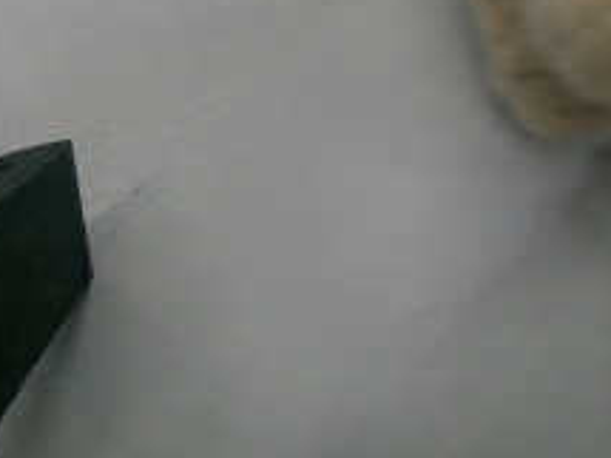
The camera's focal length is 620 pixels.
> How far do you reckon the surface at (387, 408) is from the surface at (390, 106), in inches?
About 2.0 inches.
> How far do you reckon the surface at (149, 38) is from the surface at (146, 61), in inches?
About 0.2 inches.
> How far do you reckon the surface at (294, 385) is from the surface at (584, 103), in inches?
About 2.5 inches.
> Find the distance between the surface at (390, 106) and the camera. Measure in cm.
11.0 centimeters from the camera.
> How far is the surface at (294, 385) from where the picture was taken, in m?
The surface at (294, 385) sits about 0.094 meters away.
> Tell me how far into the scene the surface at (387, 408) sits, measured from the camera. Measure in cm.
Its depth is about 9.2 centimeters.
